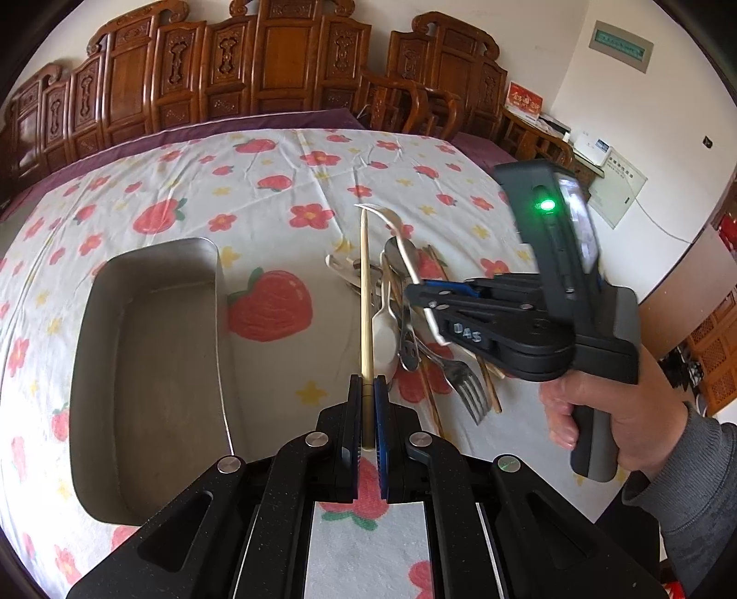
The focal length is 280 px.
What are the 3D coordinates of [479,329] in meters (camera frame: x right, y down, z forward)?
(0.055, 0.008, 0.133)

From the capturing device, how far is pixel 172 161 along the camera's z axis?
36.7 centimetres

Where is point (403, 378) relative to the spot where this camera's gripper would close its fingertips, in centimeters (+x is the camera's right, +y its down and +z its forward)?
(2.9, 1.7, 9.0)

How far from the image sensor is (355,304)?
255 millimetres

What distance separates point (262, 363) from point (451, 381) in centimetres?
14.5

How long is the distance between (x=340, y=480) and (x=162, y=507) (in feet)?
0.53

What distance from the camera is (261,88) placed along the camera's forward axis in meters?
0.81

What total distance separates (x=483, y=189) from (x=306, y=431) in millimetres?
522

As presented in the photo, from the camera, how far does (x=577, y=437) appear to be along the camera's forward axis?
0.441ft

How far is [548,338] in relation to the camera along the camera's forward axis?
0.358 ft

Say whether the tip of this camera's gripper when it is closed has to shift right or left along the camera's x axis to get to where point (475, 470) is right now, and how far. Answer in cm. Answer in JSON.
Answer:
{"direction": "right", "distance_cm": 3.2}

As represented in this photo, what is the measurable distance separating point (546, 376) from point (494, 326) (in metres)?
0.04

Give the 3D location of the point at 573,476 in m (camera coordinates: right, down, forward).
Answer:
(0.197, 0.156, 0.184)

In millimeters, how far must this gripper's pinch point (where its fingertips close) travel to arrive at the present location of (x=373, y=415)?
25

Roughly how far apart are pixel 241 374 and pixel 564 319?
0.21 meters

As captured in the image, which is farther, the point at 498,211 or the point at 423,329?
the point at 498,211

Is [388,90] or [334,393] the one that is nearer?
[334,393]

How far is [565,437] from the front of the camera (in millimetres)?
140

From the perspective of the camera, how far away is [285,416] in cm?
18.4

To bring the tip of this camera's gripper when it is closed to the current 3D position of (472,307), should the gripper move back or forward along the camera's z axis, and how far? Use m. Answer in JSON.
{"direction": "forward", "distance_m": 0.029}

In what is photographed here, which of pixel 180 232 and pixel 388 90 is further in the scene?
pixel 388 90

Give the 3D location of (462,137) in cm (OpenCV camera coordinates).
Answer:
(41.4, -77.5, 102.3)

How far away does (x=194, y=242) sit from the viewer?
0.19 metres

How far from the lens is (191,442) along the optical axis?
0.15m

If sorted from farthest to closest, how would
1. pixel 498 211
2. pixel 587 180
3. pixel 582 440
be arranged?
pixel 587 180 > pixel 498 211 > pixel 582 440

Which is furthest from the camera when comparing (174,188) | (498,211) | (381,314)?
(498,211)

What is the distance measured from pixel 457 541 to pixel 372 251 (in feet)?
0.93
